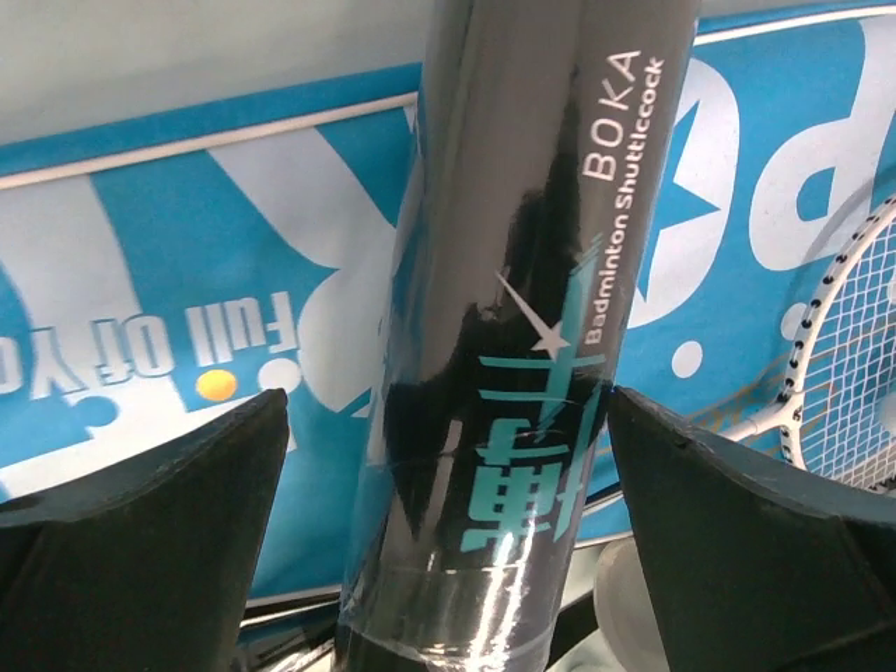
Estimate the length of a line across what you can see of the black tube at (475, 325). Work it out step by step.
Actual span: about 5.8 cm
Opposite edges: (390, 308), (616, 355)
Apparent span = sqrt((616 - 390)^2 + (355 - 308)^2) = 231 px
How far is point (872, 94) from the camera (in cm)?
22.9
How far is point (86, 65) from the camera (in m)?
0.138
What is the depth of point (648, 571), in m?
0.121
